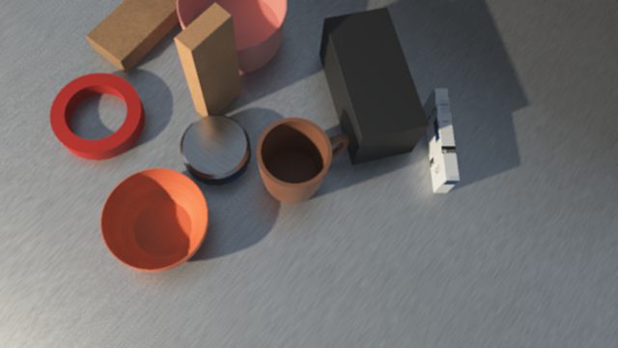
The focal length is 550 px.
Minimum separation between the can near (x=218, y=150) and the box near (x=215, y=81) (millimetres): 5
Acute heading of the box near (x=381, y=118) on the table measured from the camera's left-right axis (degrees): 76
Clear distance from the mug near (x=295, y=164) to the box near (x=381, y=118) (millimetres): 6
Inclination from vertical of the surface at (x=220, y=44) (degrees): 0
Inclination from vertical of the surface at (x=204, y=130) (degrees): 90
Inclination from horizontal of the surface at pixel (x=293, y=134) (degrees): 86
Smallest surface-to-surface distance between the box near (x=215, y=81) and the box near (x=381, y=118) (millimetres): 116
